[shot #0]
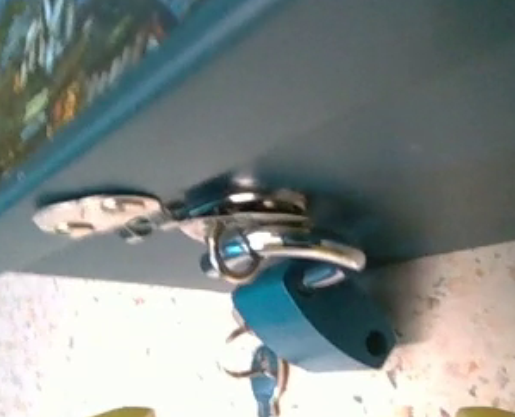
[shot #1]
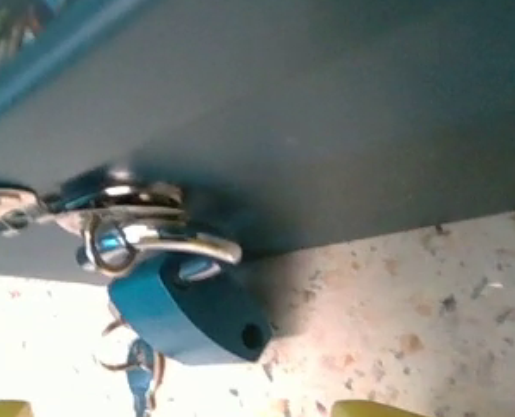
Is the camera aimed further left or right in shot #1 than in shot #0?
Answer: right
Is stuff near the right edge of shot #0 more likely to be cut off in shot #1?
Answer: no
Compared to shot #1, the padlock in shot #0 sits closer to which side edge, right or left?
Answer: right
